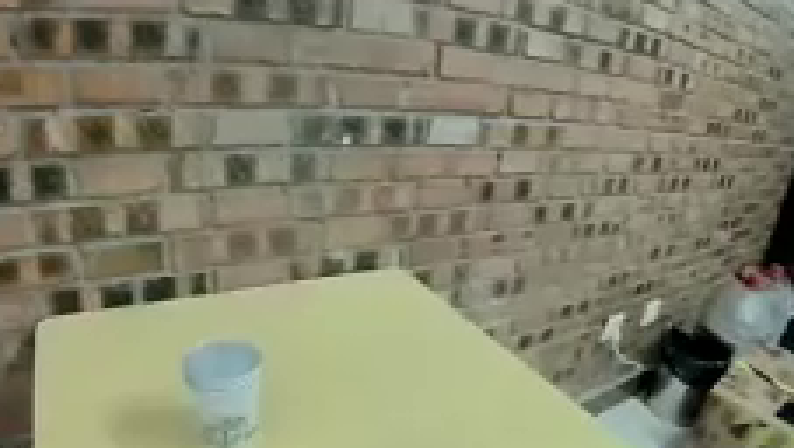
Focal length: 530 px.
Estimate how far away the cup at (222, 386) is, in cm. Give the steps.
True span ≈ 10.5 cm
Endpoints: (222, 341), (222, 446)
Span in pixels = 446 - 341 = 105 px
Distance from the camera = focal length × true span / span in pixels = 530 × 10.5 / 105 = 53.0 cm
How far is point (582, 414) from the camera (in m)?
0.64
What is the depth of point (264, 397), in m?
0.59
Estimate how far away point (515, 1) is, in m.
0.90
